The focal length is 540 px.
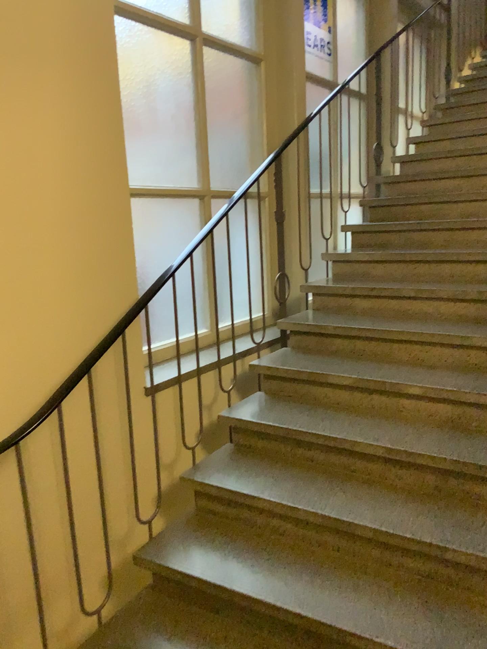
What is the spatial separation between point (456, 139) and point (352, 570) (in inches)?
140

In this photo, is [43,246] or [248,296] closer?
[43,246]

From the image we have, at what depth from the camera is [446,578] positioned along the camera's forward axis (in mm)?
1779

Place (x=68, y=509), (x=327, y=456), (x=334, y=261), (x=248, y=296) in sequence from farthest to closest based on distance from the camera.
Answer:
(x=334, y=261)
(x=248, y=296)
(x=327, y=456)
(x=68, y=509)

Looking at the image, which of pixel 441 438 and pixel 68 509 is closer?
pixel 68 509

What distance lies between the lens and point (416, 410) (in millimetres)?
2330

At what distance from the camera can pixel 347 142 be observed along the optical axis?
167 inches

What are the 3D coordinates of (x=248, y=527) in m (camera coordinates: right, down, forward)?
(0.02, 0.84, 2.14)

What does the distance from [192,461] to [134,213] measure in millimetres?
1307

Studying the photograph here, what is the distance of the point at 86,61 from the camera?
6.80 ft

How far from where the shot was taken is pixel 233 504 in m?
2.19

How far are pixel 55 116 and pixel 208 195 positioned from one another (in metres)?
1.24

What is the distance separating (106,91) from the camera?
2146 millimetres

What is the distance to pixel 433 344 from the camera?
8.52 ft

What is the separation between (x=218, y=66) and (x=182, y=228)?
115 cm

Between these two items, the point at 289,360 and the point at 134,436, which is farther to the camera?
the point at 289,360

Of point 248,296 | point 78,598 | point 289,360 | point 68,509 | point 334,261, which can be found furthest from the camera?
point 334,261

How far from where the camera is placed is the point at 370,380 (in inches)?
96.6

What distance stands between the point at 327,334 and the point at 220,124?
5.12 feet

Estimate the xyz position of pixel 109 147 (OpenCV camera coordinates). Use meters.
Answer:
(-0.54, -0.69, 2.19)

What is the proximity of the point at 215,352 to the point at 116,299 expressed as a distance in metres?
0.59

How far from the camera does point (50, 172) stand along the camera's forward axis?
6.50ft

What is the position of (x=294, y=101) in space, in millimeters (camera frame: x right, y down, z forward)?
(337, -1407, 3502)
